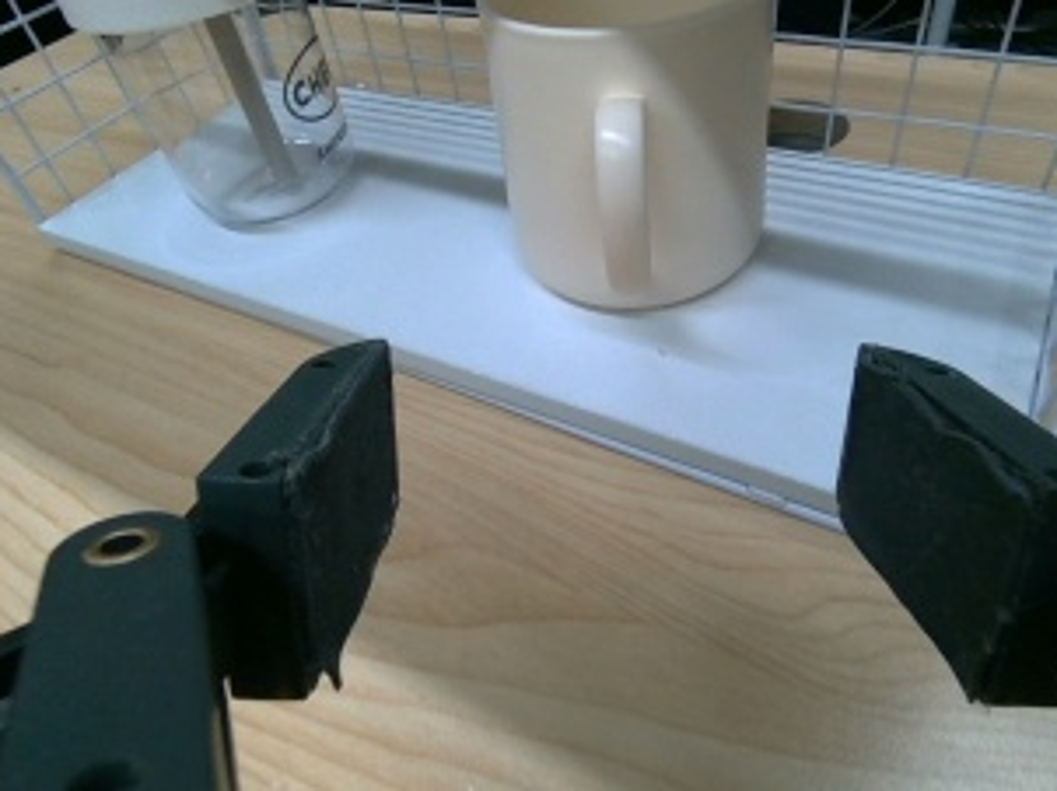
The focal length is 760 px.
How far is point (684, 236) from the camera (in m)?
0.222
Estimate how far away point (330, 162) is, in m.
0.302
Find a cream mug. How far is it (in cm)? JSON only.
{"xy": [624, 29], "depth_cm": 18.2}
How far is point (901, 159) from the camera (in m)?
0.312
